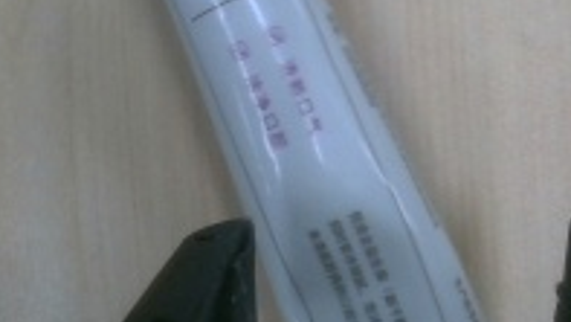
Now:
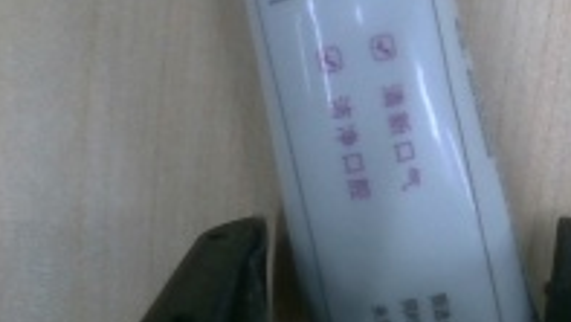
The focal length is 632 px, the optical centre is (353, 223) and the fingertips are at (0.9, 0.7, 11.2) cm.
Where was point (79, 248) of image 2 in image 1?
[80, 251]
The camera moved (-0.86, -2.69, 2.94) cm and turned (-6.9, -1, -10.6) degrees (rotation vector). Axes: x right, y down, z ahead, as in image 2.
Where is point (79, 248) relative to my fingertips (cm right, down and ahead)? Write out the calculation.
Match in image 1: (80, 251)
Lens distortion: small
Corrected for the turn = (80, 251) rotated by (6.9, 1, 10.6) degrees = (98, 126)
Disparity in y = 126 − 248 = -122 px
Pixels from centre = 126 − 223 = -97 px
Depth = (focal length × move down − pixels from centre × move ahead) / disparity = (632 × (-2.69) − (-97) × 2.94) / (-122) = (-1700.08 − (-285.18)) / (-122) = -1414.9 / (-122) = 11.6 cm
Right of the camera = (x − centre x) × depth / focal length = (79 − 353) × 11.6 / 632 = -5.0 cm
Down from the camera = (y − centre y) × depth / focal length = (248 − 223) × 11.6 / 632 = 0.5 cm
From the fingertips = (right, down, depth) − fingertips = (-5.0, 0.5, 11.6) − (0.9, 0.7, 11.2) = (-5.9, -0.2, 0.4) cm
If I closed now, would that point be between the fingertips? no
